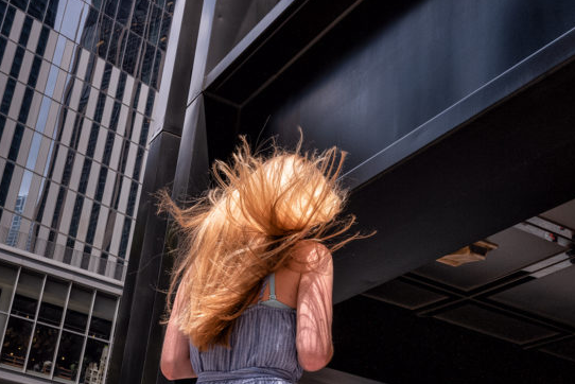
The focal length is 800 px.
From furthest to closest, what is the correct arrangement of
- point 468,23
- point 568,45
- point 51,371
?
point 51,371 → point 468,23 → point 568,45

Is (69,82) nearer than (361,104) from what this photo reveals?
No

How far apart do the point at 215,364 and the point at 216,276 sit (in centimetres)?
33

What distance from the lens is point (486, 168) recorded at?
4.05m

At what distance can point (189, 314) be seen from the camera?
9.35 feet

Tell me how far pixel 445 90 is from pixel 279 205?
1623 mm

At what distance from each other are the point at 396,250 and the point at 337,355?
7.60ft

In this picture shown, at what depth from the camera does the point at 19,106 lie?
4694cm

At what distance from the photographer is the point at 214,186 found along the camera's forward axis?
632 cm

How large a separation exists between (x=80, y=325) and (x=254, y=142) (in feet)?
111

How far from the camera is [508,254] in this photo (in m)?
6.64

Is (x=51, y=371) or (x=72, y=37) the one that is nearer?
(x=51, y=371)

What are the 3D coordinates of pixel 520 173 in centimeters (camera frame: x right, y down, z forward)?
(116, -9, 403)

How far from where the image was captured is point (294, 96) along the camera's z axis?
223 inches

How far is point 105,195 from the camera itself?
4883 centimetres

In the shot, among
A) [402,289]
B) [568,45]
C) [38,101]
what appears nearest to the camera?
[568,45]

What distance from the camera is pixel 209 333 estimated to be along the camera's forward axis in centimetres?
278

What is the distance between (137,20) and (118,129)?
9.11 meters

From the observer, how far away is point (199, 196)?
589 cm

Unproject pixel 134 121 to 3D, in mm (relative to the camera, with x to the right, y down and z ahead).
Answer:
(-10187, -4687, 52536)

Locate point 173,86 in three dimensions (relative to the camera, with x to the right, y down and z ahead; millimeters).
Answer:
(-953, -881, 6619)

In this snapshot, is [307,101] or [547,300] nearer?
[307,101]

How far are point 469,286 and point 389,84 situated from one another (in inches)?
124
